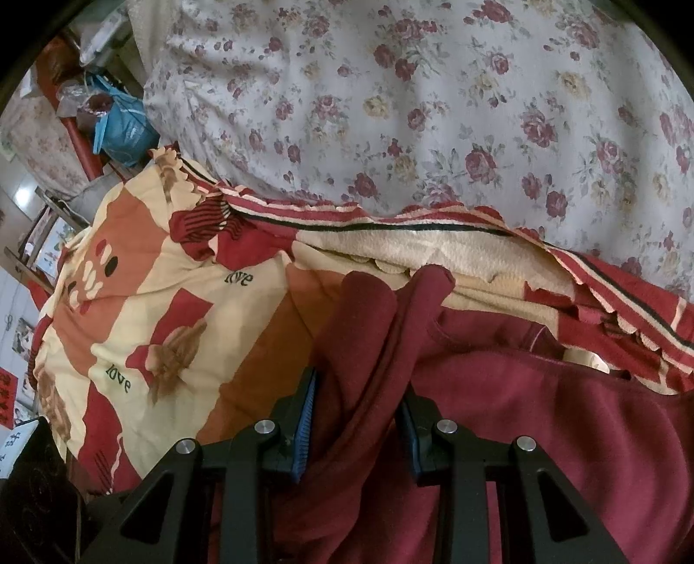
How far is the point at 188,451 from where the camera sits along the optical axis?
0.06 meters

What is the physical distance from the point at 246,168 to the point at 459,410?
1.148ft

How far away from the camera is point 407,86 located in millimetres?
160

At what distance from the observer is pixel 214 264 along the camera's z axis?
12.13 inches

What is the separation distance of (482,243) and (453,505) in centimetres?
19.1

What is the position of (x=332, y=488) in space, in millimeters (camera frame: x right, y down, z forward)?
(-6, 70, 86)

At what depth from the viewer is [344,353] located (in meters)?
0.10

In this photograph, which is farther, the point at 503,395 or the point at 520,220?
the point at 520,220

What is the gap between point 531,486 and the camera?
0.153ft

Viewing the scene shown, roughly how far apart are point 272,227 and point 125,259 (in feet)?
0.82

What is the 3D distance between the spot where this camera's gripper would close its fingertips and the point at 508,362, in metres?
0.09

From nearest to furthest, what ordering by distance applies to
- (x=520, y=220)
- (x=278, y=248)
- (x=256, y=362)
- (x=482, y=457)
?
1. (x=482, y=457)
2. (x=520, y=220)
3. (x=256, y=362)
4. (x=278, y=248)

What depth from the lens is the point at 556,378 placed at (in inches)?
4.85

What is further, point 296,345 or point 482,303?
point 296,345

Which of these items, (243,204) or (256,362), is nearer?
(256,362)

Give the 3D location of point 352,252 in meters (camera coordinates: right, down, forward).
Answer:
(0.003, -0.050, 0.242)

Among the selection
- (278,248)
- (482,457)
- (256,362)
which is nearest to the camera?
(482,457)

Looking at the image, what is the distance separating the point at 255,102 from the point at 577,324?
0.41 meters

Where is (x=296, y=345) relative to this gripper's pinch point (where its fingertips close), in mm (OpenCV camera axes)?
(-44, -6, 84)

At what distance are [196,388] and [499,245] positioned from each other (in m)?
0.28

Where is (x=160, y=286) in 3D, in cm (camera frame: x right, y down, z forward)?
(-26.4, -3.0, 30.6)

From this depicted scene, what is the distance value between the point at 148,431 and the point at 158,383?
6.3 cm

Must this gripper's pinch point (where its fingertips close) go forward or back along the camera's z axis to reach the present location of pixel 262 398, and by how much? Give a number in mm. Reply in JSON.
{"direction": "forward", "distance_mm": 61}

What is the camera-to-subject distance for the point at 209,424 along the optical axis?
18.8 cm

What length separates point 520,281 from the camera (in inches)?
6.87

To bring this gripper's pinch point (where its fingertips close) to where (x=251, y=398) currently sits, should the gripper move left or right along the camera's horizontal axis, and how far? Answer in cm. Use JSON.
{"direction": "left", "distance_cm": 7.7}

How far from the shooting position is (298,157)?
257 millimetres
